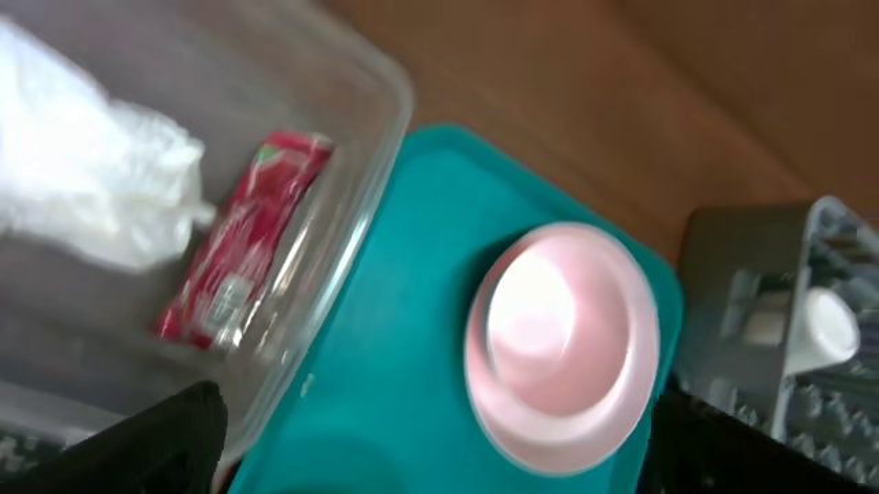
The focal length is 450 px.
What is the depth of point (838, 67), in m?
0.389
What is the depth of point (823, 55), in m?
0.384
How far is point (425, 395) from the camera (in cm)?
31.0
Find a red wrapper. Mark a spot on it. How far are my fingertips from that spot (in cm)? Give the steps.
Where the fingertips would meet: at (436, 406), depth ≈ 9.5 cm
Red wrapper: at (241, 239), depth ≈ 24.8 cm
Forward = object depth − fingertip depth = 24.8 − 9.5 = 15.3 cm
Right of the fingertips ≈ -11.1 cm
Down from the fingertips ≈ -3.9 cm
Straight-line distance = √(forward² + right² + down²) = √(15.3² + (-11.1)² + (-3.9)²) = 19.3 cm
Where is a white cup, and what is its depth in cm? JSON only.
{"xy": [811, 323], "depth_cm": 33.1}
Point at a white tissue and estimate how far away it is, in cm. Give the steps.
Location: (96, 165)
Opposite edges: (35, 234), (116, 102)
Apparent size = √((116 − 35)² + (234 − 102)²) = 155 px
Real size ≈ 7.1 cm
Depth = focal length × real size / apparent size = 450 × 7.1 / 155 = 20.6 cm
